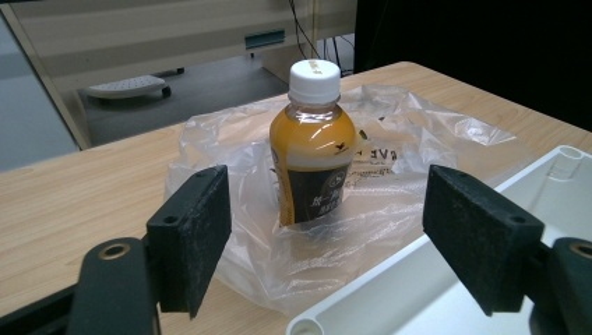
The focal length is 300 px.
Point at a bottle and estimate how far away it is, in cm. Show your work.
Location: (314, 152)
Endpoints: (271, 146), (359, 135)
Size in pixels = √((359 − 271)² + (146 − 135)²) = 89 px
Real size ≈ 5.7 cm
Distance = focal length × real size / size in pixels = 300 × 5.7 / 89 = 19.2 cm
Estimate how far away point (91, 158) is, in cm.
37.7
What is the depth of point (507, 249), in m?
0.07
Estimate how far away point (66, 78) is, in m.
1.12
